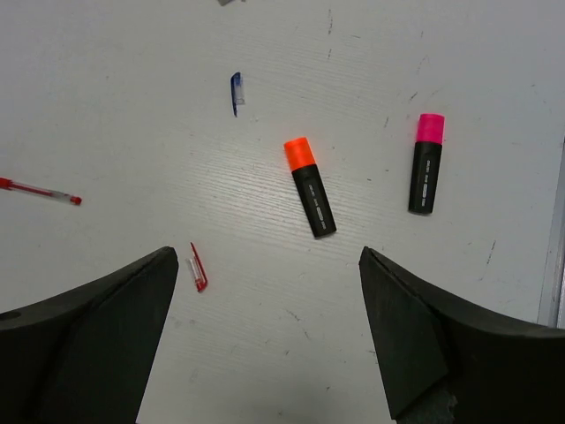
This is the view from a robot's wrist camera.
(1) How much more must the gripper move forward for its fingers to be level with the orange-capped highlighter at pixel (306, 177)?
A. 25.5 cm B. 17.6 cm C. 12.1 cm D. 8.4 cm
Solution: B
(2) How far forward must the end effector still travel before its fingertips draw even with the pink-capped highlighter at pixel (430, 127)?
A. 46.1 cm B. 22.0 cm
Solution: B
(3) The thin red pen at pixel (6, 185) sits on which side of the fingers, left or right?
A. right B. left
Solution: B
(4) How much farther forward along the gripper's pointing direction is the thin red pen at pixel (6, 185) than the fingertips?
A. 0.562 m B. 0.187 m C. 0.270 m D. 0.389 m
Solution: B
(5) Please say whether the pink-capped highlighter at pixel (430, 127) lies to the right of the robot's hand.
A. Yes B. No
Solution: A
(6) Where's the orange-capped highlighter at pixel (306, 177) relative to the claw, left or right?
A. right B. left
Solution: A
